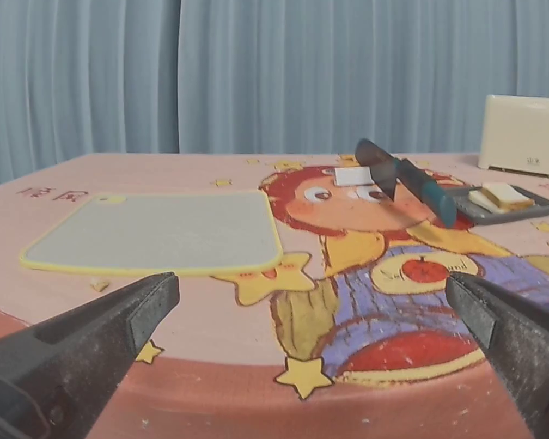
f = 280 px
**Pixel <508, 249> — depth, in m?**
0.236 metres

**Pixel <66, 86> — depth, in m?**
1.093 metres

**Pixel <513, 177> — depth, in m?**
0.437 metres

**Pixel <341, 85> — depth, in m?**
1.037 metres

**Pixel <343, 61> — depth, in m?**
0.996 metres

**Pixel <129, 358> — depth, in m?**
0.082 metres

